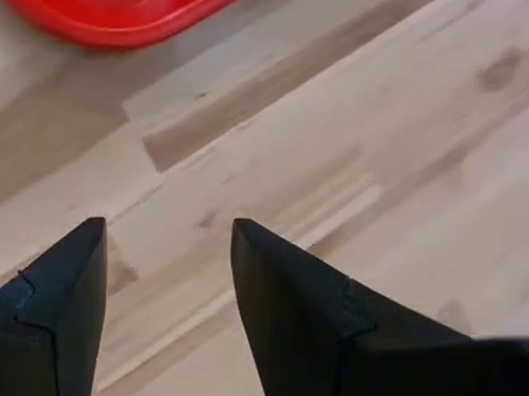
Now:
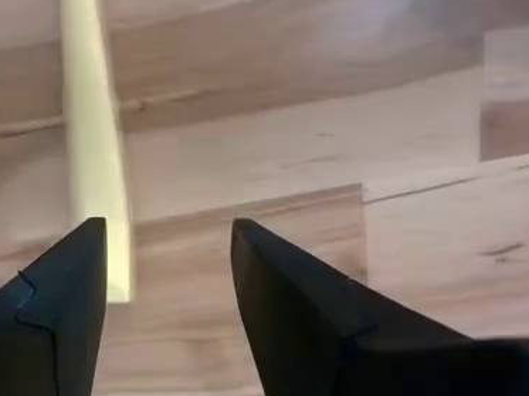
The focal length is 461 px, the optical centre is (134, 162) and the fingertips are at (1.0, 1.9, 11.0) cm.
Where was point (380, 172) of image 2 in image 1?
[107, 203]
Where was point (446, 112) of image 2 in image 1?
[124, 153]
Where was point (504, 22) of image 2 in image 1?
[125, 95]
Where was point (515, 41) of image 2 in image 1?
[138, 102]
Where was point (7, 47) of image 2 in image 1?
out of view
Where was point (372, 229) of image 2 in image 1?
[121, 239]
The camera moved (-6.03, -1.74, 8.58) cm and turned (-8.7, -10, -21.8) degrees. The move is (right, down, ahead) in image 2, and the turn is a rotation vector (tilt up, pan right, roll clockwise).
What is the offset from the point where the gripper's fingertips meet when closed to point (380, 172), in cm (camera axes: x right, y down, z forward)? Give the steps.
Match in image 1: (107, 203)
Lens distortion: small
With the camera's turn undone = (107, 203) rotated by (8.7, 10, 21.8) degrees = (186, 137)
Parallax in x = 186 − 380 = -194 px
Pixels from centre = 186 − 134 = 52 px
Depth = (focal length × move right − pixels from centre × move ahead) ÷ parallax = (461 × (-6.03) − 52 × 8.58) ÷ (-194) = (-2779.83 − 446.16) ÷ (-194) = -3225.99 ÷ (-194) = 16.6 cm
Right of the camera = (x − centre x) × depth ÷ focal length = (380 − 134) × 16.6 ÷ 461 = 8.9 cm
Down from the camera = (y − centre y) × depth ÷ focal length = (172 − 162) × 16.6 ÷ 461 = 0.4 cm
From the fingertips = (right, down, depth) − fingertips = (8.9, 0.4, 16.6) − (1.0, 1.9, 11.0) = (7.9, -1.5, 5.6) cm
Is that point where the fingertips would close? no
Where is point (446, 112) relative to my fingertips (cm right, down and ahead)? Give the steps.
Match in image 1: (124, 153)
Lens distortion: small
With the camera's turn undone = (124, 153) rotated by (8.7, 10, 21.8) degrees = (221, 95)
Parallax in x = 221 − 446 = -225 px
Pixels from centre = 221 − 134 = 87 px
Depth = (focal length × move right − pixels from centre × move ahead) ÷ parallax = (461 × (-6.03) − 87 × 8.58) ÷ (-225) = (-2779.83 − 746.46) ÷ (-225) = -3526.29 ÷ (-225) = 15.7 cm
Right of the camera ≈ 10.8 cm
Down from the camera ≈ -1.7 cm
From the fingertips = (right, down, depth) − fingertips = (10.8, -1.7, 15.7) − (1.0, 1.9, 11.0) = (9.8, -3.6, 4.7) cm
Is that point where the fingertips would close? no
